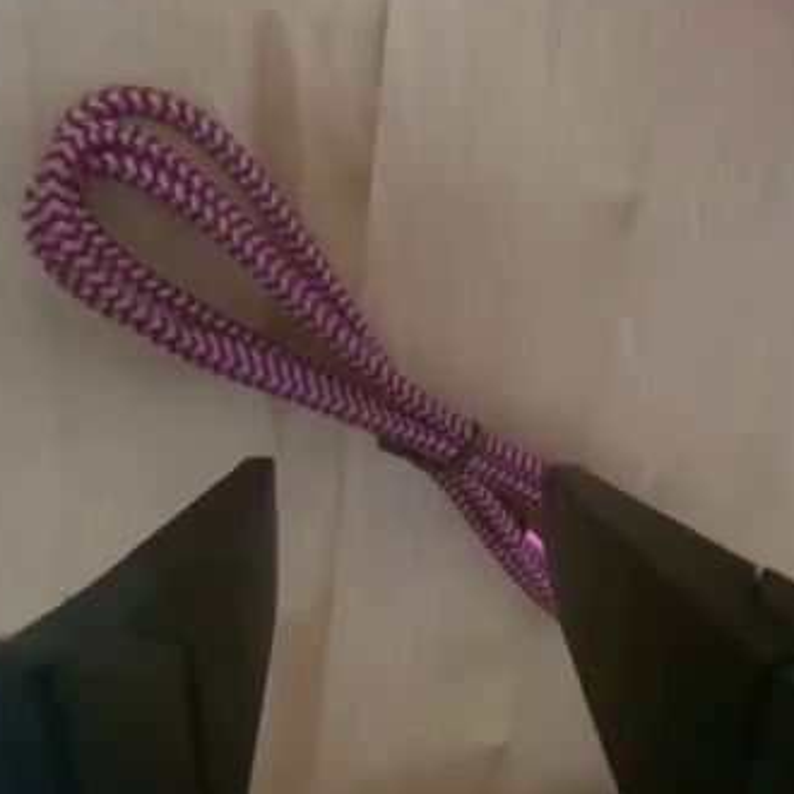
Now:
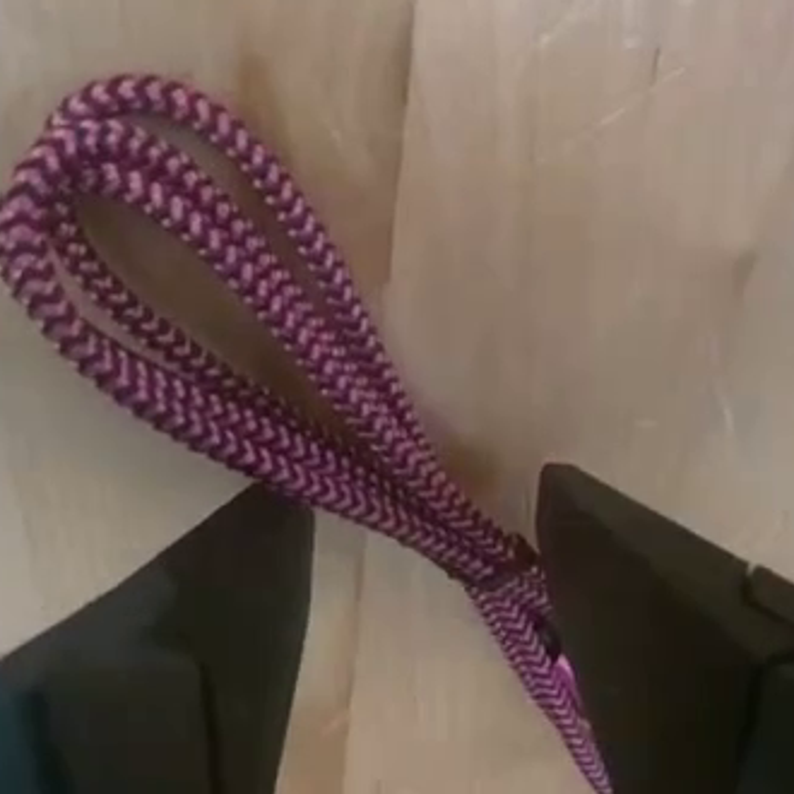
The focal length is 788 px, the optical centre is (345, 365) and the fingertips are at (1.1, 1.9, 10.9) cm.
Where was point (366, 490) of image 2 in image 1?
[341, 393]
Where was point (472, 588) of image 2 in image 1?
[439, 474]
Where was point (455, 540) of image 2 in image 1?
[421, 427]
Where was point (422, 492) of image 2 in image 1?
[386, 388]
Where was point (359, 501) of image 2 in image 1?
[337, 400]
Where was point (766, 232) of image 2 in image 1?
[644, 178]
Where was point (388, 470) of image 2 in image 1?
[356, 373]
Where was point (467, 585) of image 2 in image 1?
[435, 472]
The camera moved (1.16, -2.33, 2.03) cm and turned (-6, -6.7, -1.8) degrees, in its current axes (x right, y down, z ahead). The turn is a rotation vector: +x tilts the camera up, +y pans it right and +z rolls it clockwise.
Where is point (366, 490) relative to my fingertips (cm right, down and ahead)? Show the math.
Match in image 1: (341, 393)
Lens distortion: small
With the camera's turn undone = (341, 393) rotated by (6, 6.7, 1.8) degrees = (434, 312)
Disparity in y = 312 - 490 = -178 px
Pixels from centre = 312 - 365 = -53 px
Depth = (focal length * move down - pixels from centre * move ahead) / disparity = (788 * (-2.33) - (-53) * 2.03) / (-178) = (-1836.04 - (-107.59)) / (-178) = -1728.45 / (-178) = 9.7 cm
Right of the camera = (x - centre x) * depth / focal length = (366 - 345) * 9.7 / 788 = 0.3 cm
Down from the camera = (y - centre y) * depth / focal length = (490 - 365) * 9.7 / 788 = 1.5 cm
Offset = (right, down, depth) - fingertips = (0.3, 1.5, 9.7) - (1.1, 1.9, 10.9) = (-0.8, -0.4, -1.2) cm
Would closing now pinch that exact spot? yes
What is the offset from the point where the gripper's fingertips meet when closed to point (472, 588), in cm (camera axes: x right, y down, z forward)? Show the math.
Match in image 1: (439, 474)
Lens distortion: small
With the camera's turn undone = (439, 474) rotated by (6, 6.7, 1.8) degrees = (531, 396)
Disparity in y = 396 - 588 = -192 px
Pixels from centre = 396 - 365 = 31 px
Depth = (focal length * move down - pixels from centre * move ahead) / disparity = (788 * (-2.33) - 31 * 2.03) / (-192) = (-1836.04 - 62.93) / (-192) = -1898.97 / (-192) = 9.9 cm
Right of the camera = (x - centre x) * depth / focal length = (472 - 345) * 9.9 / 788 = 1.6 cm
Down from the camera = (y - centre y) * depth / focal length = (588 - 365) * 9.9 / 788 = 2.8 cm
Offset = (right, down, depth) - fingertips = (1.6, 2.8, 9.9) - (1.1, 1.9, 10.9) = (0.5, 0.9, -1.0) cm
Would closing now pinch that exact spot? yes
